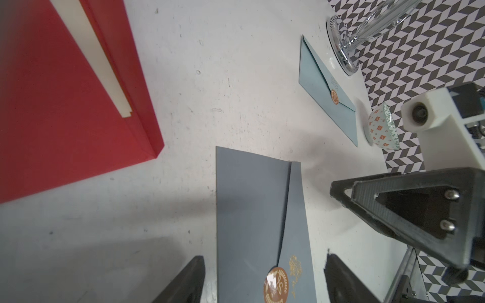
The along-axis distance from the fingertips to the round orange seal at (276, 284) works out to 26 millimetres.
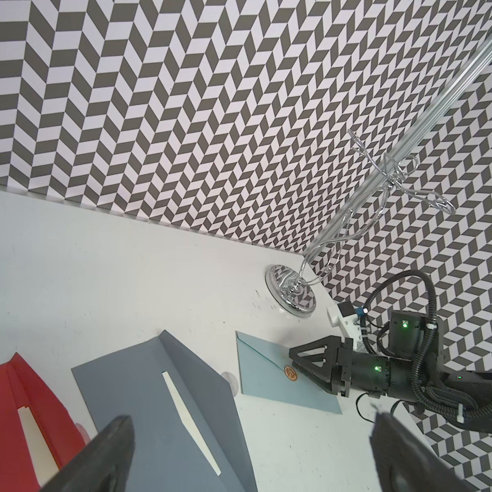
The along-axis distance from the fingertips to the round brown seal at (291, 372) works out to 303 millimetres.
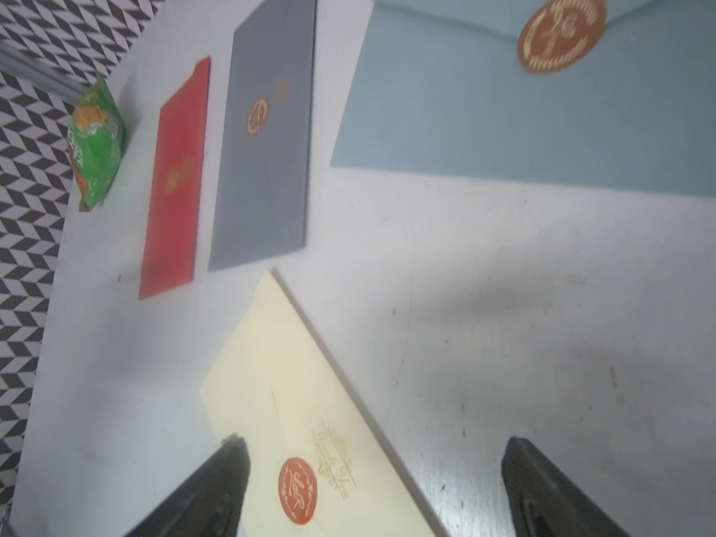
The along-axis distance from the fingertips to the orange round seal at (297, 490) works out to 33 millimetres.
